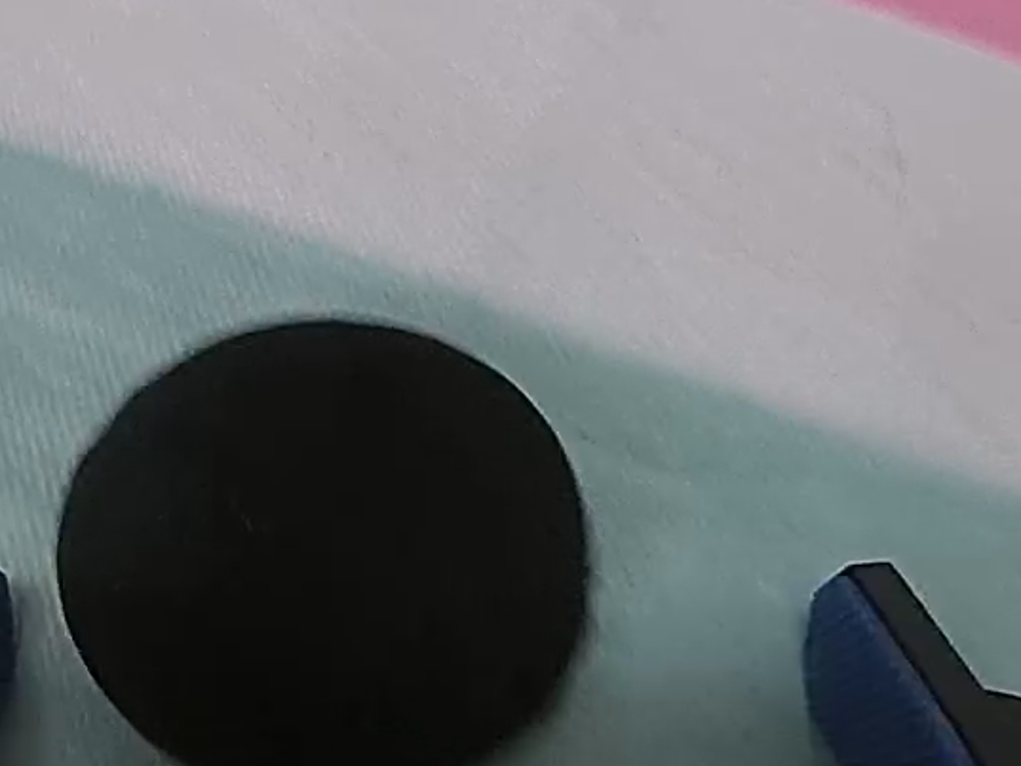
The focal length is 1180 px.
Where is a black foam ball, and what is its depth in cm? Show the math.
Location: (322, 561)
Edges: (95, 676), (560, 444)
Span in pixels = sqrt((560 - 95)**2 + (676 - 444)**2) = 520 px
Actual span ~ 5.3 cm
Distance = focal length * actual span / span in pixels = 1180 * 5.3 / 520 = 12.0 cm
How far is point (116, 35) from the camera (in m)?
0.173
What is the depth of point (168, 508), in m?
0.118
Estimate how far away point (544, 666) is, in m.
0.110
